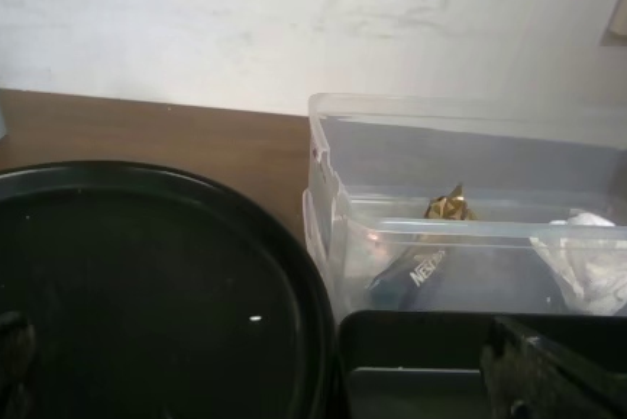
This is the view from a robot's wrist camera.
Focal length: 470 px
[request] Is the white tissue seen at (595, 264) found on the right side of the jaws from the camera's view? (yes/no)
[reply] Yes.
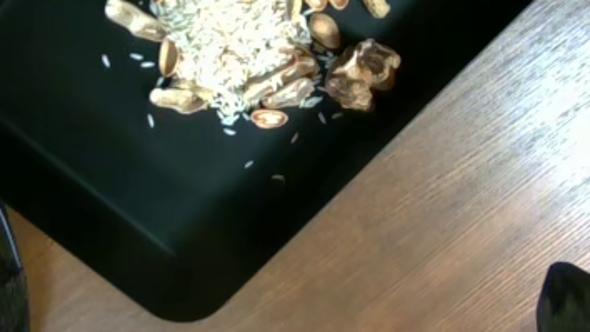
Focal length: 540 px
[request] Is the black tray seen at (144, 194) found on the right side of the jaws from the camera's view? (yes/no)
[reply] No.
